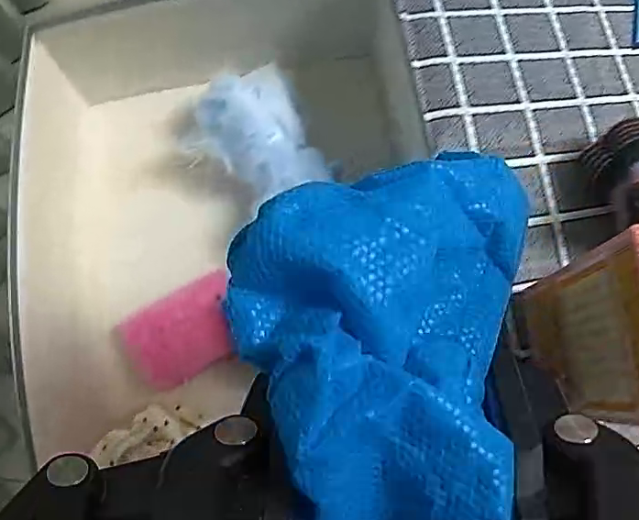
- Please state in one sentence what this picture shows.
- The picture shows a crumpled blue plastic item between the black jaws of a gripper, above a cream-coloured open container holding a few soft-looking objects.
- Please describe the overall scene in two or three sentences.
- A bright blue, crinkled plastic item fills the centre of the view, in front of a black gripper at the lower edge. Behind it is an open, pale container with a pink block-shaped object, a light bluish-white crumpled item and a cream item with dark spots. To the right are a grey surface with a white grid pattern and part of an orange-brown, box-like object.
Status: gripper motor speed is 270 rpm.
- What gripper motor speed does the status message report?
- The reported gripper motor speed is 270 rpm.
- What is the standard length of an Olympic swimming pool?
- 50 metres.
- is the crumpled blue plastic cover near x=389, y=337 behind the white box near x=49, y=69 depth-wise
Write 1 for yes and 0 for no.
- 0
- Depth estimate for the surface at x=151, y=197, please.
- 337 mm.
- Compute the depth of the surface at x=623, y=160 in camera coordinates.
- The camera is 288 mm from the surface at x=623, y=160.
